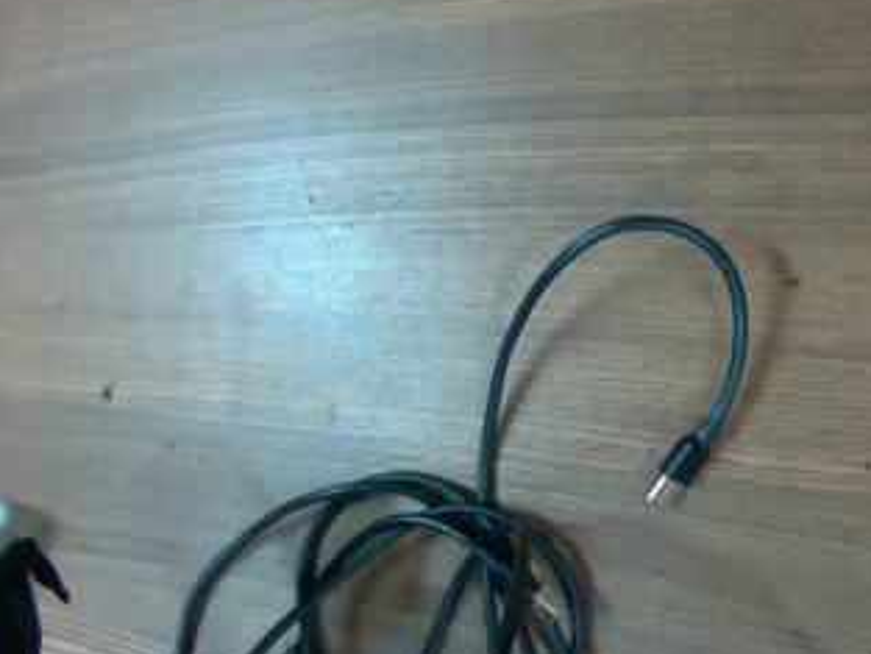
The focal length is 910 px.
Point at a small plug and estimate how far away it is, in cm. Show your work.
Position in the image: (688, 457)
Edge pixels: (656, 503), (698, 440)
Apparent size = √((698 − 656)² + (503 − 440)²) = 76 px
Actual size ≈ 3.2 cm
Depth = focal length × actual size ÷ apparent size = 910 × 3.2 ÷ 76 = 38.3 cm
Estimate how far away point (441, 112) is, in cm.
44.6
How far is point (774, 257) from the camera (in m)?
0.372
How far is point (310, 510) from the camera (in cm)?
44.7
